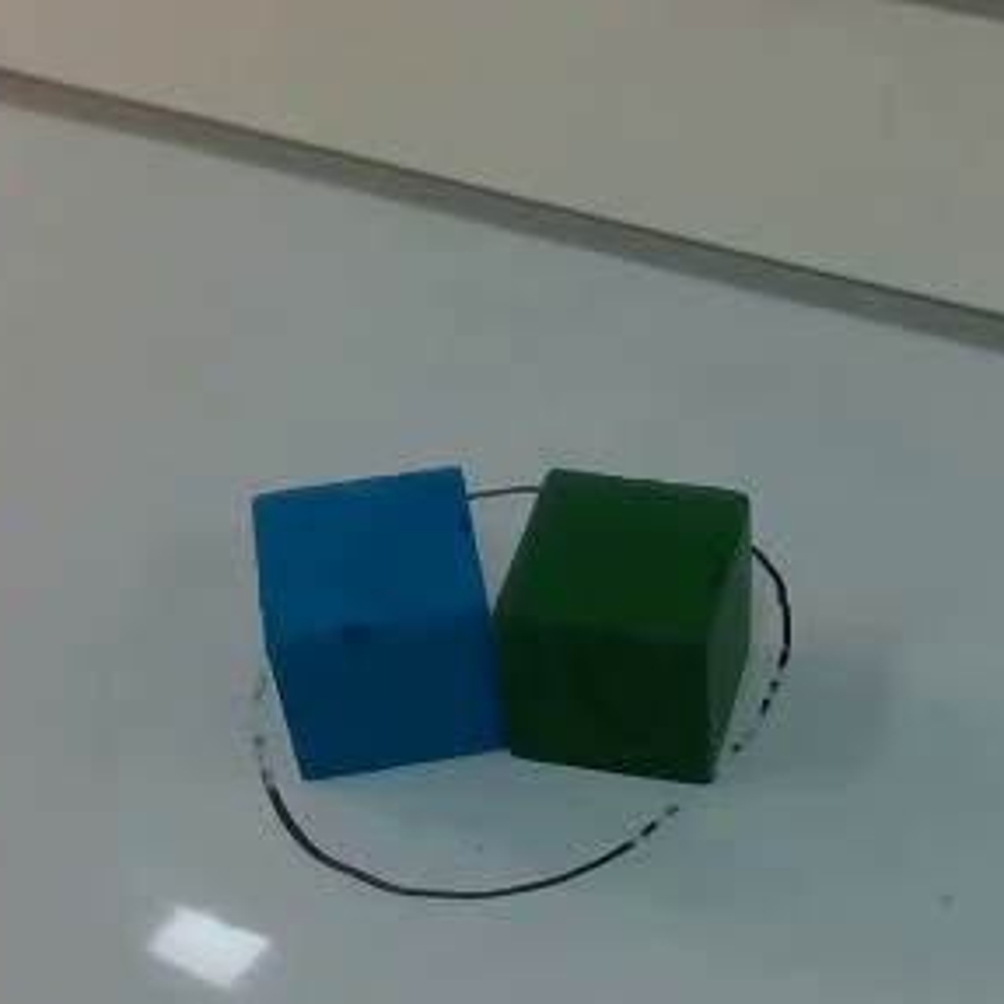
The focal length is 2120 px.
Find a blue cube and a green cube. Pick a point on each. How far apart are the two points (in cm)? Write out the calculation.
Blue cube: at (372, 578), depth ≈ 47.4 cm
Green cube: at (620, 624), depth ≈ 46.3 cm
Offset in the image plane ≈ 5.7 cm
Depth offset = 47.4 - 46.3 = 1.1 cm
Total distance = sqrt(offset in the image plane^2 + depth offset^2) = sqrt(5.7^2 + 1.1^2) = 5.8 cm
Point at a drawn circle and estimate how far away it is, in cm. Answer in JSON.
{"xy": [753, 711], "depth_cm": 51.3}
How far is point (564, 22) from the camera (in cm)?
73.3
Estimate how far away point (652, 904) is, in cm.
47.5
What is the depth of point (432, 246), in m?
0.64
